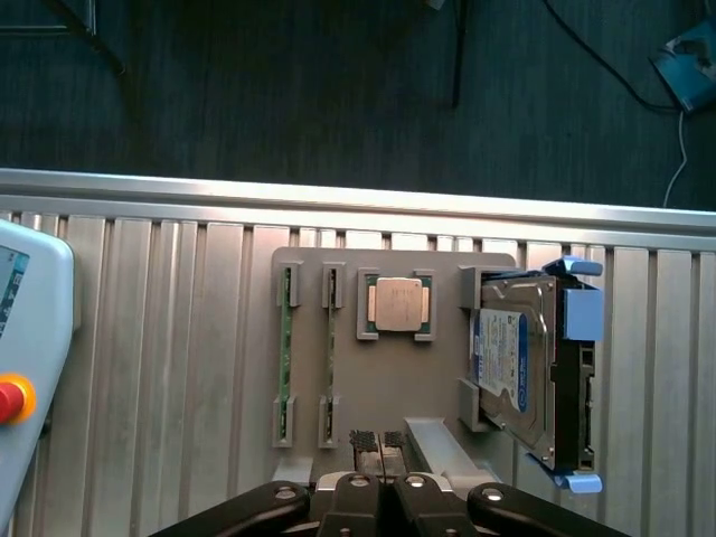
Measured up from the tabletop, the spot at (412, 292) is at 2cm.
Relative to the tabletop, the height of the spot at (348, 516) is 29cm.
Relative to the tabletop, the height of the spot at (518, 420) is 12cm.
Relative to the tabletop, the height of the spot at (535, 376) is 14cm.
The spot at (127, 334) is 0cm above the tabletop.
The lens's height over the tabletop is 38cm.
